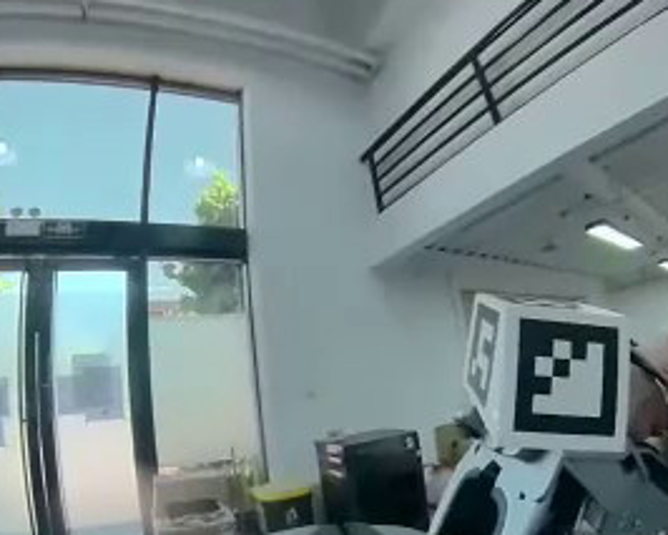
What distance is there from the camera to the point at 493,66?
10.389 feet

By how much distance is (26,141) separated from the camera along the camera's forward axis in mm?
3230

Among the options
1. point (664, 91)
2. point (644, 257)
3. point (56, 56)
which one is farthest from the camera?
point (644, 257)

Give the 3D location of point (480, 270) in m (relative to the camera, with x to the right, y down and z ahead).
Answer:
(2.044, -0.005, 5.137)

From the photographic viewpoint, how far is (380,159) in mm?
4546

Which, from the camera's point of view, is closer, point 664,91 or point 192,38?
point 664,91

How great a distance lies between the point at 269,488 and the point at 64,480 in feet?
5.674

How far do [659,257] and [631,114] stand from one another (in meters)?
4.546

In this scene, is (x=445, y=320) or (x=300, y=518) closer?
(x=300, y=518)

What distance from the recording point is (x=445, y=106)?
3622 mm

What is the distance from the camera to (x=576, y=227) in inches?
162.99

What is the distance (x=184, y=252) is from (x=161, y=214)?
47.1 centimetres

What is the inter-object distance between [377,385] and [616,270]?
5155 mm

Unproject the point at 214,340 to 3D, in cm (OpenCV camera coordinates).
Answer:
(-111.7, 65.7, 341.2)

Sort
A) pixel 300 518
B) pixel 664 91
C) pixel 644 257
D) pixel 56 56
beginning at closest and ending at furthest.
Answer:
pixel 664 91 → pixel 300 518 → pixel 56 56 → pixel 644 257

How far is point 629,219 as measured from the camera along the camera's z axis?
3.888m

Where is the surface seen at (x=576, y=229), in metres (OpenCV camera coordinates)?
(2.927, -0.548, 4.219)

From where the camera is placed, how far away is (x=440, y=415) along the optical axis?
4094 mm

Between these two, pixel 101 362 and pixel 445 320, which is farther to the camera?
pixel 445 320

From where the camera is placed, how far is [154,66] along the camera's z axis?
397.4cm

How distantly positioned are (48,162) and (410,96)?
3.809 metres

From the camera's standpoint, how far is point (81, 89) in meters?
3.702

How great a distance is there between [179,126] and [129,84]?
2.638ft
